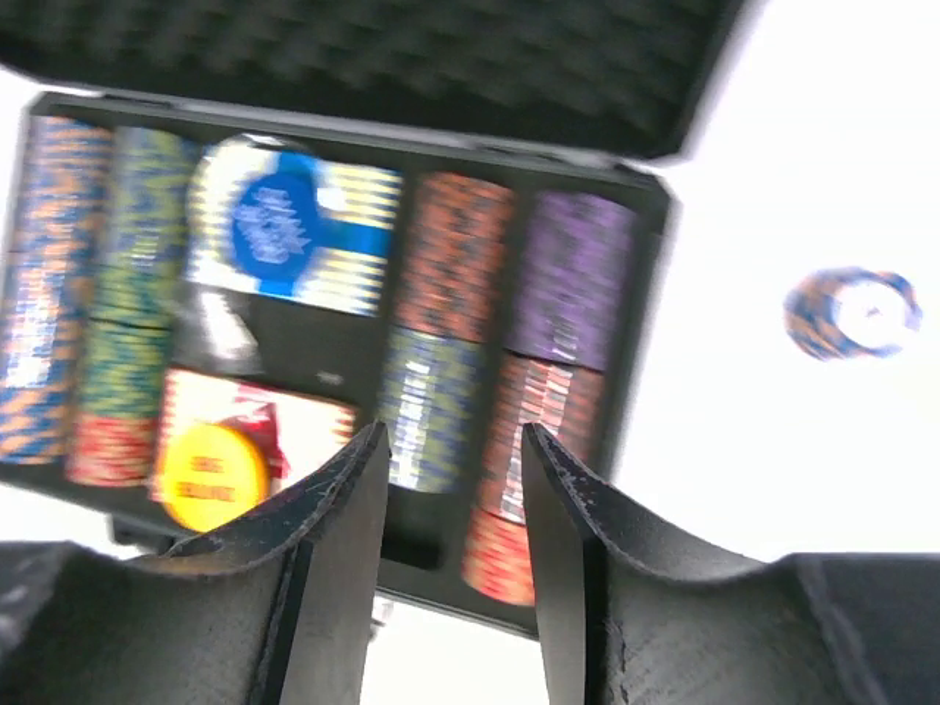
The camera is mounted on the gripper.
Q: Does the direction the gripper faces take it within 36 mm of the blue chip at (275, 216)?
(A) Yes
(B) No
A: (B)
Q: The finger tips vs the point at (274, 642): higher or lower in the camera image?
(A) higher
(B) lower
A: (A)
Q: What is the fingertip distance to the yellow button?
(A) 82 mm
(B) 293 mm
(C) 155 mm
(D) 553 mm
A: (C)
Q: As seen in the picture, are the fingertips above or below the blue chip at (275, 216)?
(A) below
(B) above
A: (A)
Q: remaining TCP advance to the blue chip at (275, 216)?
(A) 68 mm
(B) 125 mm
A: (B)
